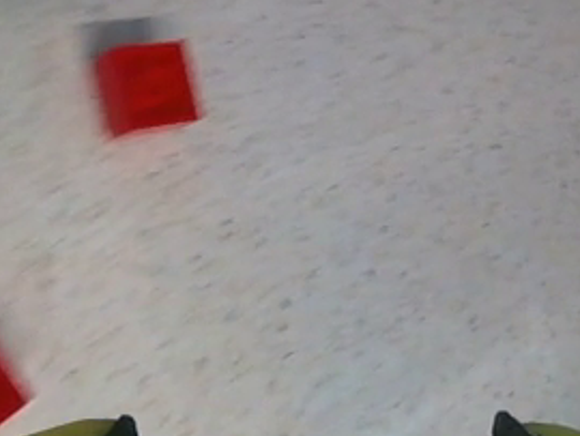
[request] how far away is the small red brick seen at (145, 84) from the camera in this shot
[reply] 310 mm
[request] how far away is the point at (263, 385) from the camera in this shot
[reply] 351 mm
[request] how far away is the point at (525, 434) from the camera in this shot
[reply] 83 mm
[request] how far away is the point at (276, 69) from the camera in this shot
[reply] 373 mm
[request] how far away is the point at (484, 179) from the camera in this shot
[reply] 447 mm
